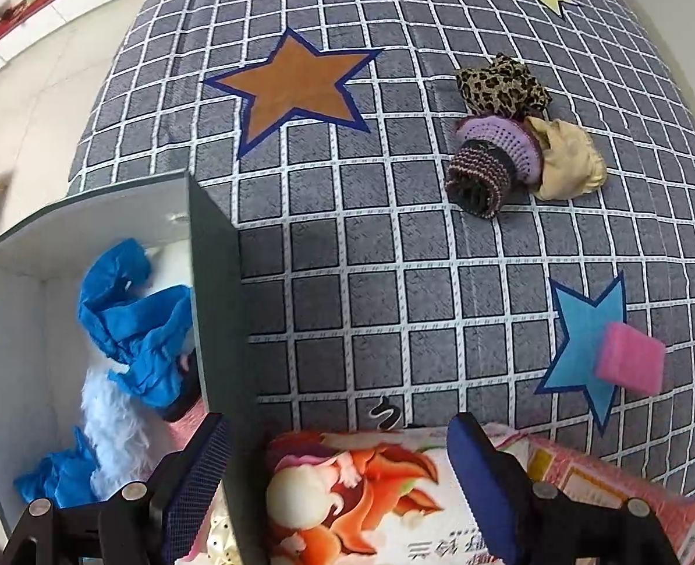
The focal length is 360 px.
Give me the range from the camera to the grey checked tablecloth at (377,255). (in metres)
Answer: 0.25 metres
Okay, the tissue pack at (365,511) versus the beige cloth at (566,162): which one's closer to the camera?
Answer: the tissue pack
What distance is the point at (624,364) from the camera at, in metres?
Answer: 0.21 metres
